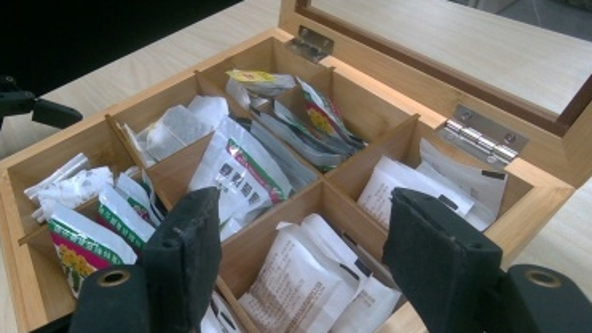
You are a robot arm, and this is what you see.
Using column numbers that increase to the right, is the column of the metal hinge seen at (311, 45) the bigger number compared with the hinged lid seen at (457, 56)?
No

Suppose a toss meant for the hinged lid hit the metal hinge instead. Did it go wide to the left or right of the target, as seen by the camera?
Left

